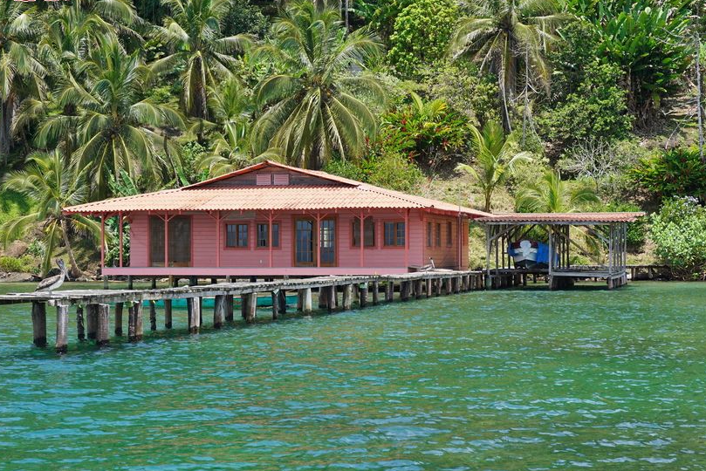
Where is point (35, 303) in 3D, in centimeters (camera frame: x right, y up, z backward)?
(-665, -142, -1986)

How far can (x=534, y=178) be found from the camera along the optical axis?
5271 cm

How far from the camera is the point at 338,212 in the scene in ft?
118

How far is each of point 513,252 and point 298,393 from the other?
29.8 m

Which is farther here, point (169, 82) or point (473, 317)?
point (169, 82)

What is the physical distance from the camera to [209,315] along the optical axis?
96.7 feet

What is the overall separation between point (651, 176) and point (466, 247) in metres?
12.4

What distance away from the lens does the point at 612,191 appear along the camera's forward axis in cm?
5311

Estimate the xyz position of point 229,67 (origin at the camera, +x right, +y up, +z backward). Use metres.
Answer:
(-7.27, 9.92, -56.51)

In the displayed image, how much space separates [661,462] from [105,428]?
6696 mm

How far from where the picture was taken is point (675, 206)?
1881 inches

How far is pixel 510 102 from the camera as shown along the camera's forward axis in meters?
57.3

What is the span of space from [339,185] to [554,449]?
2707cm

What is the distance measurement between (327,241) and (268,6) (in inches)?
1478

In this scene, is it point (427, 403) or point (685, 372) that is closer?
point (427, 403)

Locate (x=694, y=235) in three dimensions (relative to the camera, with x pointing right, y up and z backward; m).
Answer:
(15.93, 0.02, -45.08)

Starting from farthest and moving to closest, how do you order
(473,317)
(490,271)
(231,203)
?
1. (490,271)
2. (231,203)
3. (473,317)

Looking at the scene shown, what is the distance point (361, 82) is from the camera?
45456mm

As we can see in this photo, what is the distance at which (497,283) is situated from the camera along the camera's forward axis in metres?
42.8

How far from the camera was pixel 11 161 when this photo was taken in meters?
57.2

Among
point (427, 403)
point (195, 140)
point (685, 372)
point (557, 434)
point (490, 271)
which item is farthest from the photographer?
point (195, 140)

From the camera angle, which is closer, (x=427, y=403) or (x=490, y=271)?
(x=427, y=403)

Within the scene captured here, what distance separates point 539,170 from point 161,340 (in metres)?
34.9
